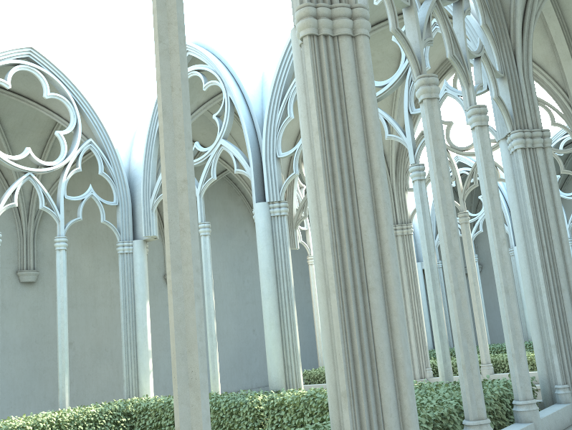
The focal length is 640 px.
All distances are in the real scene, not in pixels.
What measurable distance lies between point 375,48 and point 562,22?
376 cm

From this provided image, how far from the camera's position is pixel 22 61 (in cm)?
1242

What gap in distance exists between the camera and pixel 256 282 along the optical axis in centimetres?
2271

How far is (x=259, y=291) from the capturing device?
2271 centimetres

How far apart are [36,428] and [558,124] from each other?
11.1 metres

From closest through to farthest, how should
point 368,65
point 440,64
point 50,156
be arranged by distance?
point 368,65, point 440,64, point 50,156

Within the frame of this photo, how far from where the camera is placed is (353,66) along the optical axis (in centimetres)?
467

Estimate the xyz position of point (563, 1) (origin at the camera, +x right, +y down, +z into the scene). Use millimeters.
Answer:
(5150, -3963, 11502)

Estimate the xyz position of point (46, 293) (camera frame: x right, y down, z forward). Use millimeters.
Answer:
(-6068, 1997, 16477)

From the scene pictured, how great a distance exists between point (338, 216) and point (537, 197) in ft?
15.5

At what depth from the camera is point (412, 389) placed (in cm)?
423

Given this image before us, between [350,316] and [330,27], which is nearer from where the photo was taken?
[350,316]

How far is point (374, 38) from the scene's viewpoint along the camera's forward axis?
13.3m

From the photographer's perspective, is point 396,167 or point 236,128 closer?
point 396,167

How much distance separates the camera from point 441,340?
8950mm

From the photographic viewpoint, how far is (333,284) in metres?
4.30

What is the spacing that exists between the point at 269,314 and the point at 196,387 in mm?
7583

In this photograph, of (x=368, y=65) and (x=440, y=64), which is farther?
(x=440, y=64)

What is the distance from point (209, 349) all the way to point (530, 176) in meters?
6.58

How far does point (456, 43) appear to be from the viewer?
23.6 feet

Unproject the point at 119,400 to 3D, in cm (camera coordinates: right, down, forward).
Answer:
(-309, 345, 1204)

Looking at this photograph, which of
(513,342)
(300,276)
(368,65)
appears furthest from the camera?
(300,276)

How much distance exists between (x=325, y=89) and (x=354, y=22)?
0.59 metres
